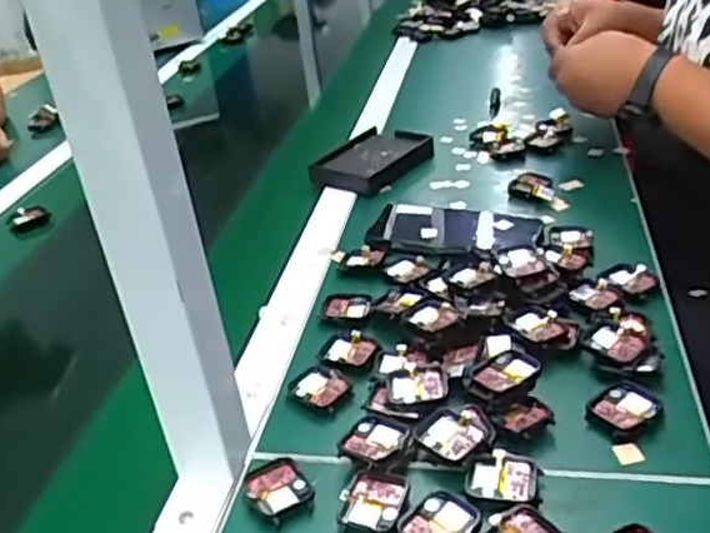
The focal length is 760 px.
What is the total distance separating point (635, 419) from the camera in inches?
19.82

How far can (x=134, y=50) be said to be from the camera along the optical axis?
366 millimetres

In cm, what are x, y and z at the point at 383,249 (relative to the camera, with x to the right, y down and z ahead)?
(2.7, -1.6, 72.2)

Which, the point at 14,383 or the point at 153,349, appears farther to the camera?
the point at 14,383

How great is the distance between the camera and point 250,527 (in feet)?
1.511

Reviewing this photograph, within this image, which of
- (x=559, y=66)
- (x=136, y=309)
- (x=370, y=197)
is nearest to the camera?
(x=136, y=309)

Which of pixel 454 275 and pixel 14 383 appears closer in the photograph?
pixel 454 275

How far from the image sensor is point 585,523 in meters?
0.451

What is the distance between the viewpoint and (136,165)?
0.382 metres

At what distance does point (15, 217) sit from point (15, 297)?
0.402 meters

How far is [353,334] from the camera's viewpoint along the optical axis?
2.002 feet

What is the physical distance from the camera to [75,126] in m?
0.376

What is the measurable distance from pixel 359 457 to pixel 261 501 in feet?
0.217

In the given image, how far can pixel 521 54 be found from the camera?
1361 millimetres

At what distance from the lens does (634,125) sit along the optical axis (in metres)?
0.817

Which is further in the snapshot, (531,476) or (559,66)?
(559,66)

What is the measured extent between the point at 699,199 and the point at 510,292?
0.310m

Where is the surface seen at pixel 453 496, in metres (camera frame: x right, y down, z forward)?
(0.059, 0.138, 0.458)

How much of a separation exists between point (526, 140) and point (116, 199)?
0.625m

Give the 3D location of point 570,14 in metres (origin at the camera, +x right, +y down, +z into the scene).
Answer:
(0.257, -0.300, 0.910)

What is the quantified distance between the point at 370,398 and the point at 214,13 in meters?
1.976

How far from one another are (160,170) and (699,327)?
0.635 meters

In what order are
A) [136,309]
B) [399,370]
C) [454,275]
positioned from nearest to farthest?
[136,309] < [399,370] < [454,275]
